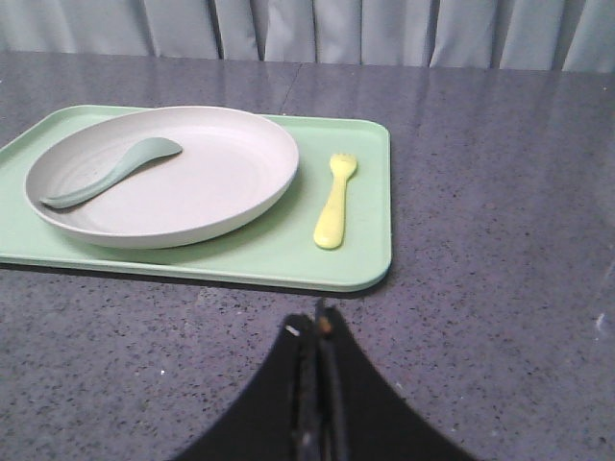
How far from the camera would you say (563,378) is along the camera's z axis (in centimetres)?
26.1

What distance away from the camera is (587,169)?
17.69 inches

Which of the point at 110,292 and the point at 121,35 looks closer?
the point at 110,292

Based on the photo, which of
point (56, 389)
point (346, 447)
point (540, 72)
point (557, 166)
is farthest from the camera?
point (540, 72)

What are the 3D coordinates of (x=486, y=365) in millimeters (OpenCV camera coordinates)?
(102, 82, 267)

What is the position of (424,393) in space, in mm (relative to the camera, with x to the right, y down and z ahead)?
(64, 92, 253)

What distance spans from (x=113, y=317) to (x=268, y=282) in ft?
0.323

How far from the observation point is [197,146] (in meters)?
0.478

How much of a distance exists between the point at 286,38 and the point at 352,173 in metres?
0.365

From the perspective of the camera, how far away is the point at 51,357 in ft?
0.897

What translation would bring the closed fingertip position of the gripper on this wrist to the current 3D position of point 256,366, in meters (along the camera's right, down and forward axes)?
(-0.030, 0.051, 0.151)

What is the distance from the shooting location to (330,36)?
700 mm

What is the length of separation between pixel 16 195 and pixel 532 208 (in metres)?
0.439

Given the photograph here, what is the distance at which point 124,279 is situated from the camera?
0.327 metres

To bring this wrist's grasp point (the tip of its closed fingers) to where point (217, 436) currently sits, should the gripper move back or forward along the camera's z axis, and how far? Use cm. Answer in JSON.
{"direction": "back", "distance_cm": 5.0}

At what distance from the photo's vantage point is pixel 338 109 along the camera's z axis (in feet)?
1.879

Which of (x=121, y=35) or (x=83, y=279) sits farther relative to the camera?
(x=121, y=35)

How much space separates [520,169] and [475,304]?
20.0 cm

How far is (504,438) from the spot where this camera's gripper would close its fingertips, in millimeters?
167

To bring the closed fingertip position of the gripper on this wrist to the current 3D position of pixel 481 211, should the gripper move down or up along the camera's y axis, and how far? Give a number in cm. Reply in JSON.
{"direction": "up", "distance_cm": 3.8}

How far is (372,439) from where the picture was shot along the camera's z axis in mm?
65

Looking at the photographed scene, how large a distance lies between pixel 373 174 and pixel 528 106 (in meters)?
0.265

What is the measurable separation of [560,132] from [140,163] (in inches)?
17.17

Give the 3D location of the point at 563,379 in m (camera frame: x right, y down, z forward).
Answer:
(0.141, 0.087, 0.260)

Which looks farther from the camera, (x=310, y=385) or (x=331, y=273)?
(x=331, y=273)

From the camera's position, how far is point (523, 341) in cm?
28.1

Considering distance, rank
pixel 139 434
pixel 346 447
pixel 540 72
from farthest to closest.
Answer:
1. pixel 540 72
2. pixel 139 434
3. pixel 346 447
